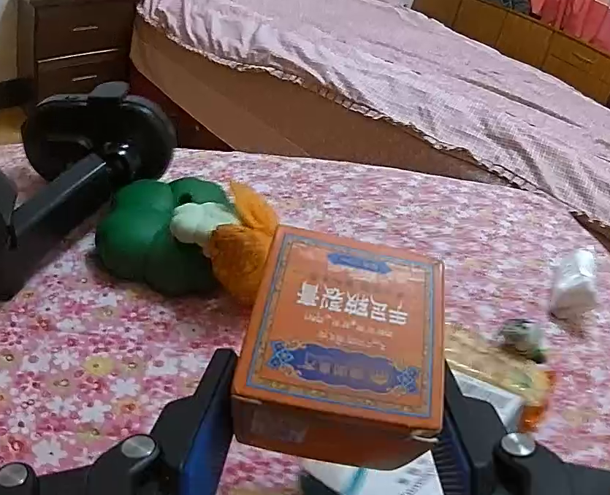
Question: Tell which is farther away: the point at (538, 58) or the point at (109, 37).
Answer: the point at (538, 58)

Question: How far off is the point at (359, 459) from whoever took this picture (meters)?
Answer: 0.1 metres

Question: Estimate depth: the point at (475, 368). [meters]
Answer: 0.2 metres

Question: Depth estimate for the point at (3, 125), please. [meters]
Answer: 1.4 metres

